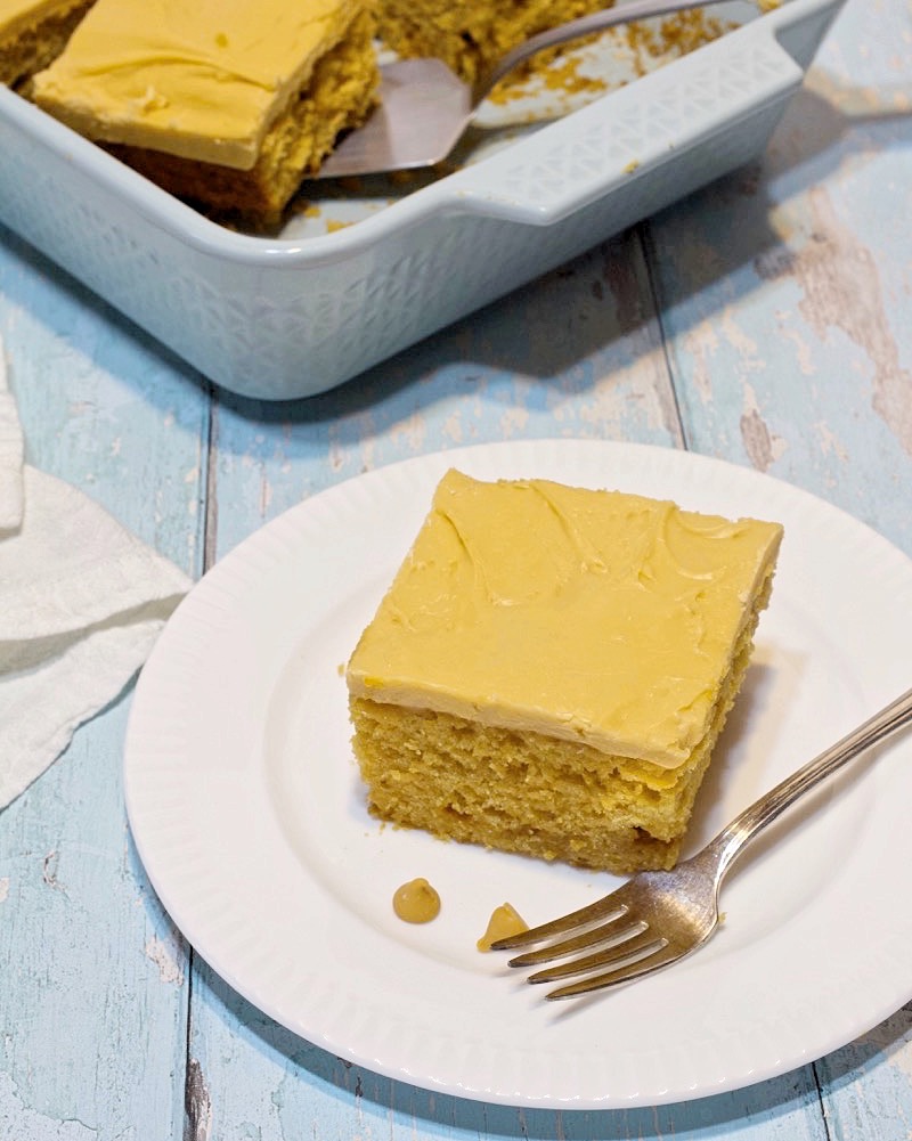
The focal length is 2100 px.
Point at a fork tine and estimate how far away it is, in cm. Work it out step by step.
Location: (605, 958)
Edge pixels: (527, 981), (667, 939)
Apparent size = sqrt((667 - 527)^2 + (981 - 939)^2) = 146 px
Physical size: about 3.5 cm
Distance from the camera = focal length * physical size / apparent size = 2100 * 3.5 / 146 = 50.3 cm
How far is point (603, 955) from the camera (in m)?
0.502
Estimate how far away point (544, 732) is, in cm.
51.1
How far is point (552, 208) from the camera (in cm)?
61.0
